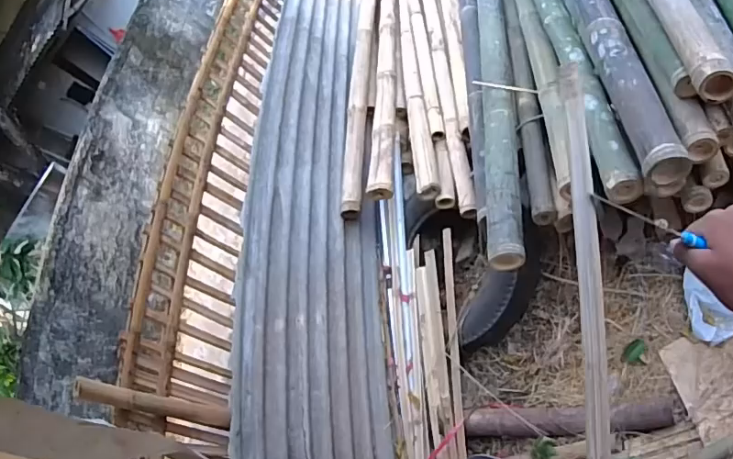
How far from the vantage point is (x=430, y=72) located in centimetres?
193.6

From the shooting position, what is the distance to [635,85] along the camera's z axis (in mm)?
971

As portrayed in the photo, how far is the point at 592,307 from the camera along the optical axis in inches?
15.09

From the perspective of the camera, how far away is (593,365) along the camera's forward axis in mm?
375

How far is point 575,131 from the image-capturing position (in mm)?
420

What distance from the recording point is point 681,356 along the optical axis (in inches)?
50.00

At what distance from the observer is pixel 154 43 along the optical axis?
552.4 centimetres

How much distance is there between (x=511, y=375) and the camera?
1587mm
